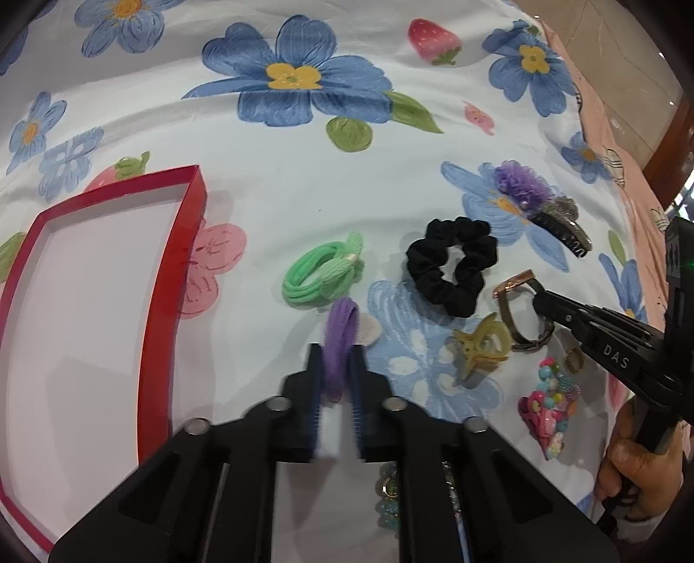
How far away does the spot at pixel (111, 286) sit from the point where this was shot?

~5.3 in

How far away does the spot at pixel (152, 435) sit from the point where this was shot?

~3.2 in

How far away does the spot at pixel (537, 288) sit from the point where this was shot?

~6.8 in

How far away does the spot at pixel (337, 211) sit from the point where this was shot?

~7.2 in

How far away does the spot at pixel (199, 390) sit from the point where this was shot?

~4.5 in

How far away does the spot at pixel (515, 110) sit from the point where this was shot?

~14.3 in

